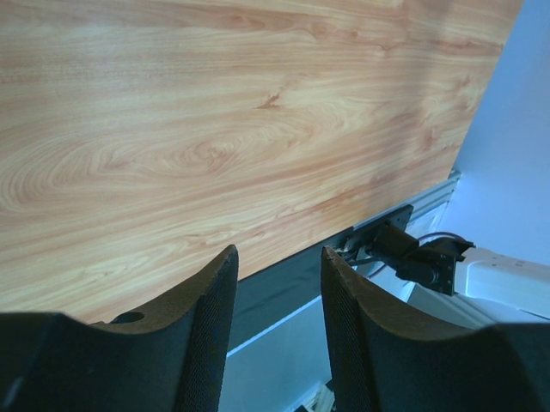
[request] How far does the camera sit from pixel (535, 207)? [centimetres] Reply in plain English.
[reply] Relative to the camera, pixel (535, 207) sits at a depth of 65.9 cm.
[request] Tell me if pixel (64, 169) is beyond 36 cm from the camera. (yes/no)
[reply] no
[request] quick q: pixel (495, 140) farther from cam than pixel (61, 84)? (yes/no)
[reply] yes
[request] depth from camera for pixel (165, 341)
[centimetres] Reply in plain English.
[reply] The camera is separated from pixel (165, 341) by 5.5 cm.
